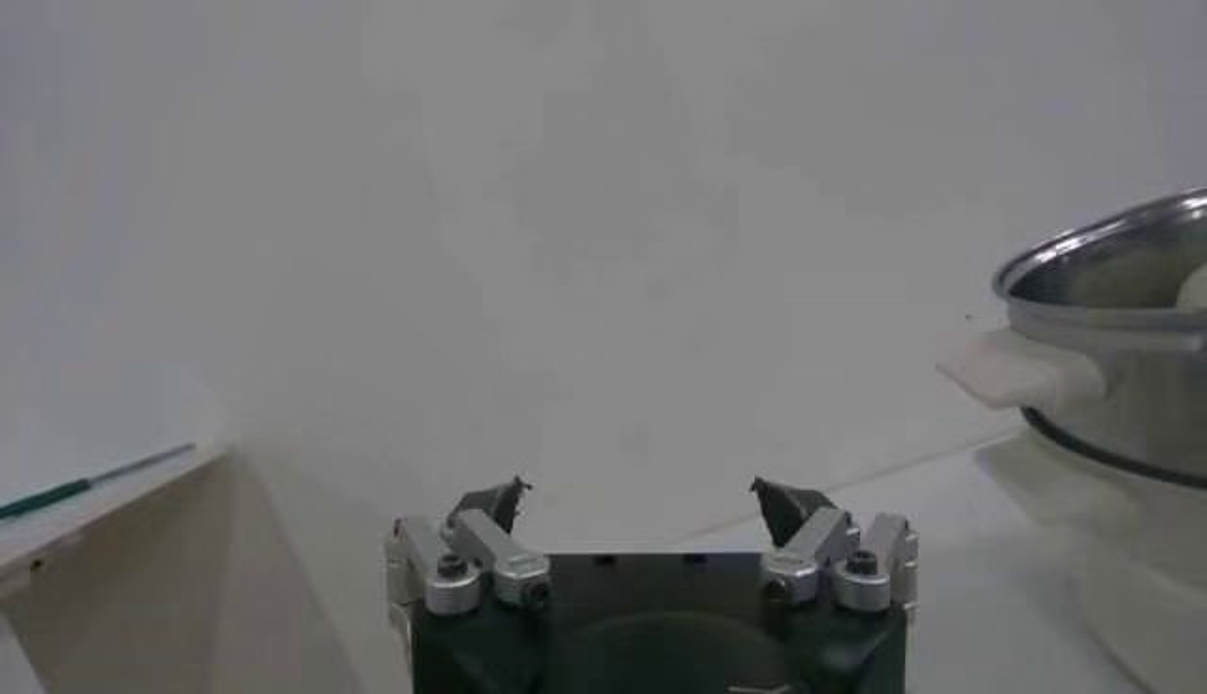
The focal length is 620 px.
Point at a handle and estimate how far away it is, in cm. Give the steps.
Location: (1015, 372)
Opposite edges: (940, 368), (1098, 368)
Span in pixels = 1098 - 940 = 158 px
Real span ~ 7.4 cm
Depth = focal length * real span / span in pixels = 620 * 7.4 / 158 = 29.0 cm
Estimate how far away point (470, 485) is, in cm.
65.3
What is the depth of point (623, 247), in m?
0.602
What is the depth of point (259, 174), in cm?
58.4
